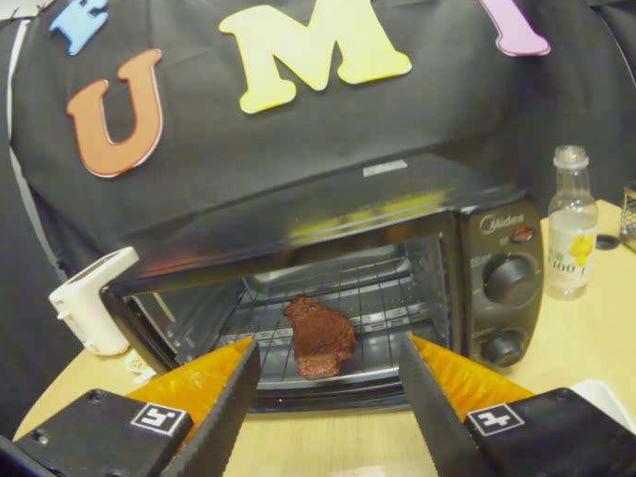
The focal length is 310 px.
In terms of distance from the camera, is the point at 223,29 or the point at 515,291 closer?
the point at 515,291

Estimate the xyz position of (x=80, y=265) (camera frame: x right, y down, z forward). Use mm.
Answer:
(-654, 91, 621)

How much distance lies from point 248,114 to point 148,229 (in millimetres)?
358

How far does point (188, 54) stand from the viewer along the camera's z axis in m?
0.47

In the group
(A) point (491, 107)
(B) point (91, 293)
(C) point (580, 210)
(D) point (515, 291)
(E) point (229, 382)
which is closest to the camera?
(E) point (229, 382)

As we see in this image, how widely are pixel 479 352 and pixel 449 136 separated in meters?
0.47

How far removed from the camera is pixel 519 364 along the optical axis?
0.754 feet

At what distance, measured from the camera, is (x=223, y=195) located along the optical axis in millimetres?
570

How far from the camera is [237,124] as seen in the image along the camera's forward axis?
527 mm

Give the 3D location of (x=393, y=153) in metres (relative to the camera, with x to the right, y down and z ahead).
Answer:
(0.144, -0.185, 0.536)

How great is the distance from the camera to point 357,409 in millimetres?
231

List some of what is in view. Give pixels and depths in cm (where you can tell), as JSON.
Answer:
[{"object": "clear bottle", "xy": [572, 224]}, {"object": "black electric oven", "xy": [493, 258], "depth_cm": 16.9}]

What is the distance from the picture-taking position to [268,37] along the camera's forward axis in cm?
46.7

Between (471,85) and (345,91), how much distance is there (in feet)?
0.87

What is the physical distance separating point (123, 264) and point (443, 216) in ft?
1.92

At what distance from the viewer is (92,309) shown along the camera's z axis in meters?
0.40

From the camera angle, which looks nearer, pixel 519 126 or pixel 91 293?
pixel 91 293

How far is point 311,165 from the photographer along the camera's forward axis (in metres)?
0.55
